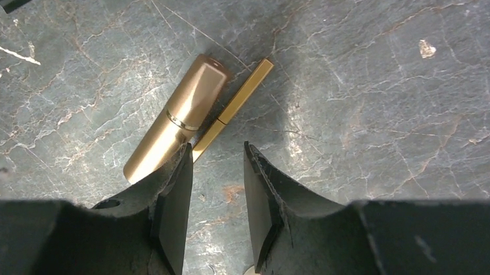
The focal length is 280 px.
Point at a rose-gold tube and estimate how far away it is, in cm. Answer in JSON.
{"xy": [174, 127], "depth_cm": 14.2}
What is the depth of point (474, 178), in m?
0.154
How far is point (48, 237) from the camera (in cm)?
3.1
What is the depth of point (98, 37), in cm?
14.8
